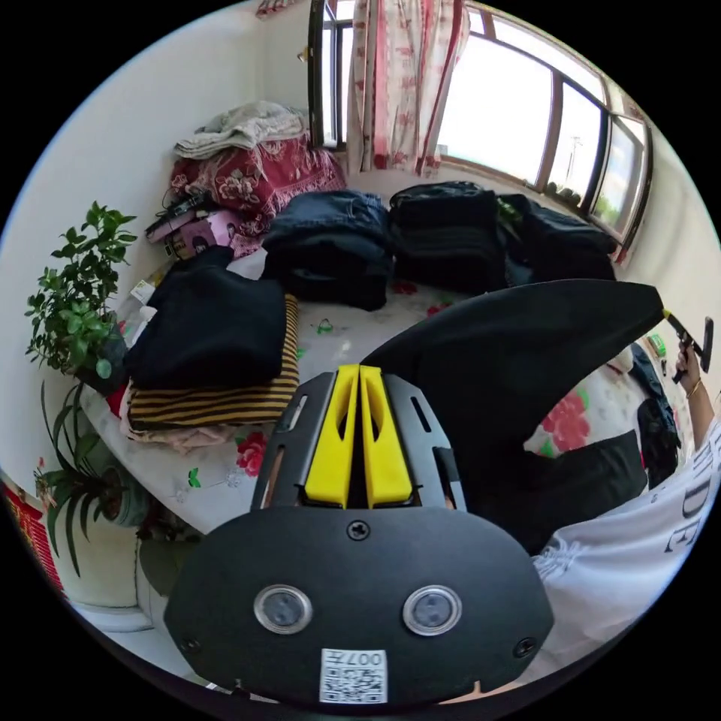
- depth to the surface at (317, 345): 0.48 meters
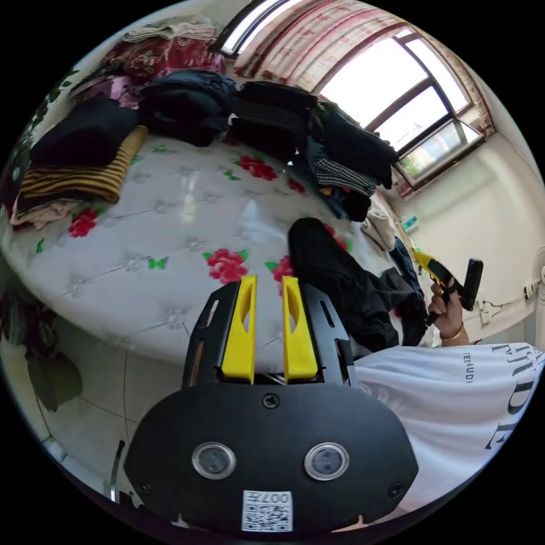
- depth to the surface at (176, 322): 0.24 meters
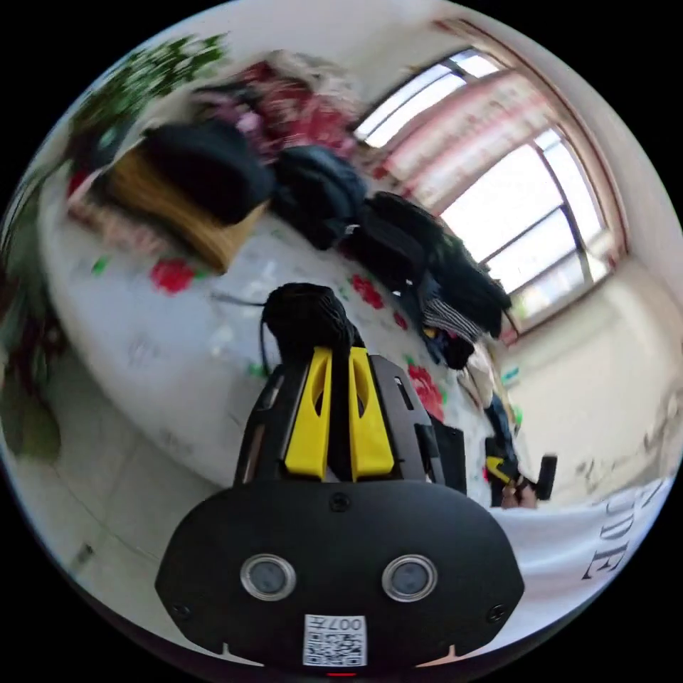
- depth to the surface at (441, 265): 0.66 meters
